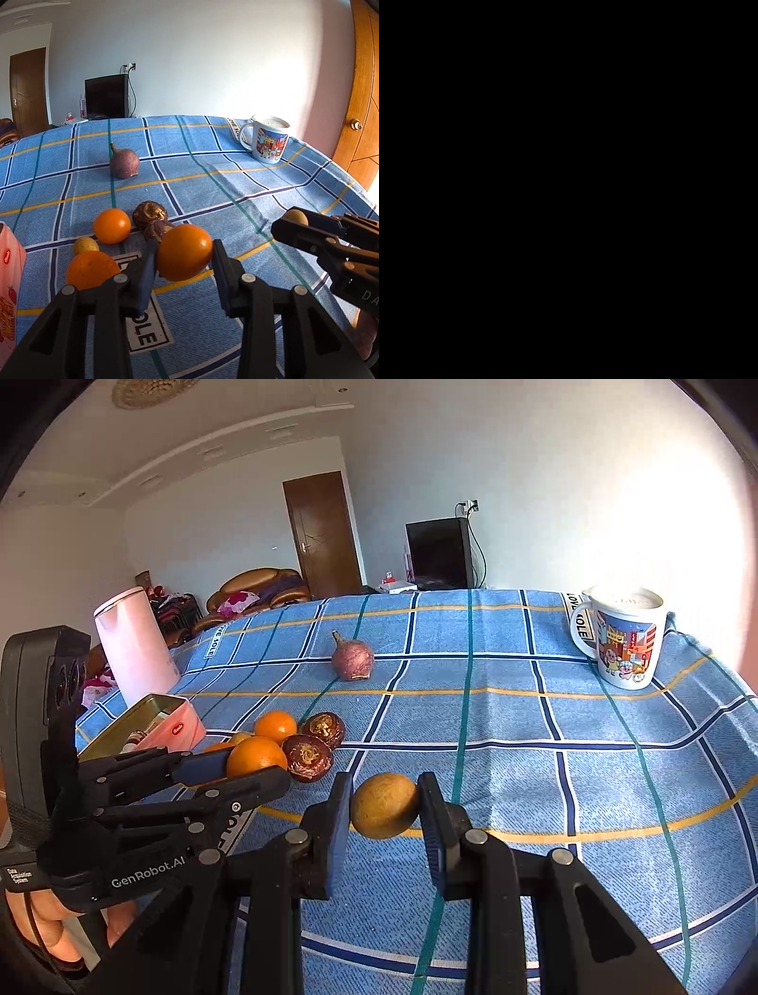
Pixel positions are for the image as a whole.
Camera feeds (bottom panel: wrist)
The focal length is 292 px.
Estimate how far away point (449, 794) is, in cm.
17.8
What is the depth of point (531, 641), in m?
0.32
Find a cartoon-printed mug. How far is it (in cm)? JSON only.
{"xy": [621, 638], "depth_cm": 20.8}
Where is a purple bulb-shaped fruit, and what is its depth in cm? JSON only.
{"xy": [353, 661], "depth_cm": 31.6}
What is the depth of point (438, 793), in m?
0.10
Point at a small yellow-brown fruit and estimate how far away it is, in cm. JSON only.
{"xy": [385, 805], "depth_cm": 10.2}
